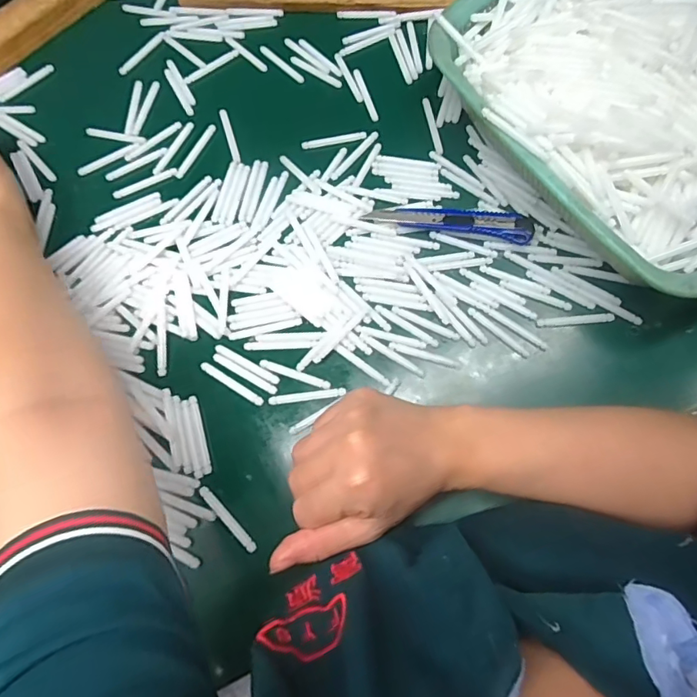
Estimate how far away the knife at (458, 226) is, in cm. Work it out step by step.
Edge pixels: (364, 215), (533, 238)
Physical size across the line of sight ≈ 14.1 cm
Size in the image = √((533 - 364)² + (238 - 215)²) = 171 px
Focal length ≈ 500 px
Distance = focal length × physical size / size in the image = 500 × 14.1 / 171 = 41.2 cm
